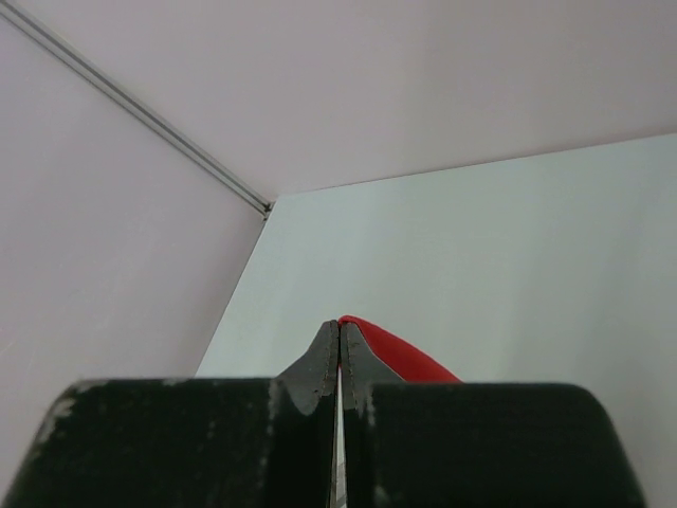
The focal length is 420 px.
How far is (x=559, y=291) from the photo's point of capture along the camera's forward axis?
1.663 feet

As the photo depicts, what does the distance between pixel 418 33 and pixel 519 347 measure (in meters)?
0.415

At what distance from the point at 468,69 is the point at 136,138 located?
0.698 metres

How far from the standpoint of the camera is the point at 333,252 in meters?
0.804

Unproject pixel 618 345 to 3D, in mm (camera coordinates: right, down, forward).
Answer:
(295, 95, 440)

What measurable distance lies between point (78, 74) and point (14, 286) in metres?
0.423

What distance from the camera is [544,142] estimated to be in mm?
613

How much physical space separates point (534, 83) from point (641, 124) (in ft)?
0.486

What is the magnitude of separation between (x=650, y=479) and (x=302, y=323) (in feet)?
1.741

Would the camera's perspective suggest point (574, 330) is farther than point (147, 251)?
No

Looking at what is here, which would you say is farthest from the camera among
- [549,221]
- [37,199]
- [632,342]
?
[37,199]

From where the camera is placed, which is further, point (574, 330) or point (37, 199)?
point (37, 199)

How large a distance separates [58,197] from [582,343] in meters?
0.908

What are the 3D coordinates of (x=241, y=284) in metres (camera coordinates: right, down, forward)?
(-0.234, 0.062, 0.953)

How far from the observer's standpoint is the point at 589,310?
47.5 centimetres

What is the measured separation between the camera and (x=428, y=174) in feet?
2.468

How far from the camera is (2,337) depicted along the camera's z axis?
0.743m

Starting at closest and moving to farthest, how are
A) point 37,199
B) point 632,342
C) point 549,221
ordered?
point 632,342, point 549,221, point 37,199

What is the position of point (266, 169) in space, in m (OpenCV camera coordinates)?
(-0.177, -0.200, 0.946)

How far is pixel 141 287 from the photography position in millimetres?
907

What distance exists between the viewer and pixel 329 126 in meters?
0.745

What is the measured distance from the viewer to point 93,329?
2.776 feet

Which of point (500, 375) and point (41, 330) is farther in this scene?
point (41, 330)
